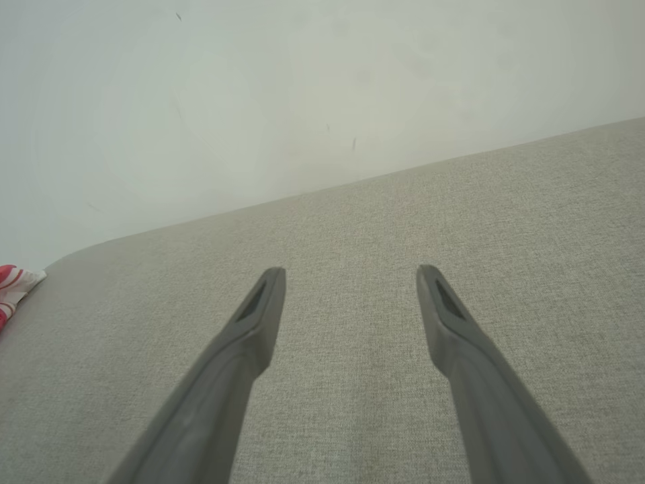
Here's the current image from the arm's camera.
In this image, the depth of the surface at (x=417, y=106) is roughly 500 mm.
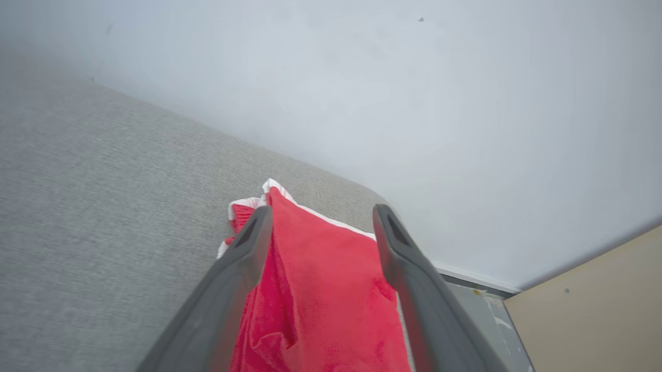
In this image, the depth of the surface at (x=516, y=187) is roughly 542 mm.
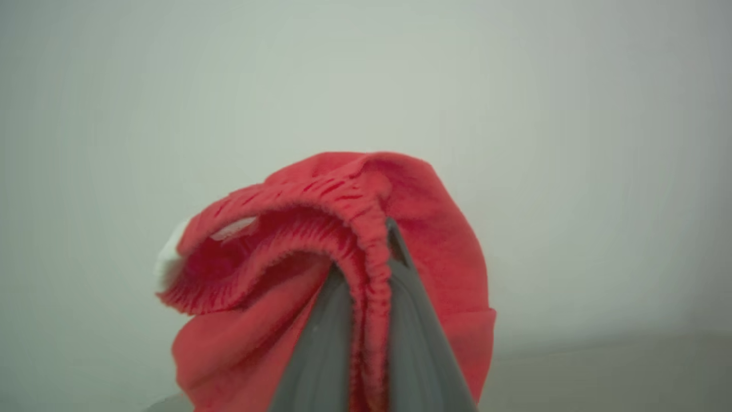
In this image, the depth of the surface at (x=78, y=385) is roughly 552 mm.
